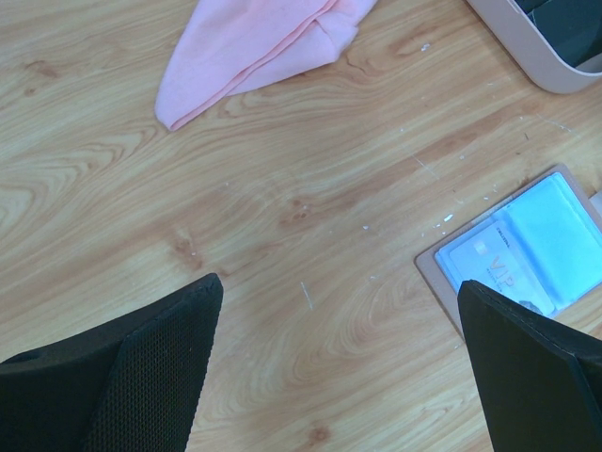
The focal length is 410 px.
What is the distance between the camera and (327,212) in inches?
12.85

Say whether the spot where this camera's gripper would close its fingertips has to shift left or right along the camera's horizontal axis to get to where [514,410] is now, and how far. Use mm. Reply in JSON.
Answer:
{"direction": "right", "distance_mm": 38}

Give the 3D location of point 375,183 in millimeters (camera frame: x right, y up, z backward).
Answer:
(62, 35, -330)

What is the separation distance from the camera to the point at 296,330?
313mm

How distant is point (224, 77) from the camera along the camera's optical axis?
1.090 feet

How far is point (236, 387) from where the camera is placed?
0.306 m

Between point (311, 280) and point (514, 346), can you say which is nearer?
point (514, 346)

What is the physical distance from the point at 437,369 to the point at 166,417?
25.8 centimetres

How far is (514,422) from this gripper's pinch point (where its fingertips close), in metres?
0.072

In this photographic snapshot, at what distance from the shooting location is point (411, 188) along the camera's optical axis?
13.02 inches

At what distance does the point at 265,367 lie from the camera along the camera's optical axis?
0.309 meters

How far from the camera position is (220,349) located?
31.0 centimetres

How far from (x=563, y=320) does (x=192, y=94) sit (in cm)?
35.5

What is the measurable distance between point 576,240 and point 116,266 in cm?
36.7

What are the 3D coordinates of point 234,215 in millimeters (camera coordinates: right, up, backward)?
(-51, 8, -324)

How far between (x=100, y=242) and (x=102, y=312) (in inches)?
2.03

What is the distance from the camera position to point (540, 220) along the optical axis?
318 millimetres

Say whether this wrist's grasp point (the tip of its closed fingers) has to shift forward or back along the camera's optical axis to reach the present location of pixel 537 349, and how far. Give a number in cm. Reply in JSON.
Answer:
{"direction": "back", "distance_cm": 6.6}

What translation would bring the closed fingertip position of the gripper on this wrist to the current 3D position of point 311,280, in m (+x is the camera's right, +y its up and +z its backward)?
(-0.005, -0.022, -0.170)

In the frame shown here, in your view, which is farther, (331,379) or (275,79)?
(275,79)

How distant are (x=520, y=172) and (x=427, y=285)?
130 millimetres

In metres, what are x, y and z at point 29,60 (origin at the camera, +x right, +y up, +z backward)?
(-0.210, 0.128, -0.337)

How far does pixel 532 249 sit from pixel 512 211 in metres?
0.035

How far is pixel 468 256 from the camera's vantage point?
0.312 meters
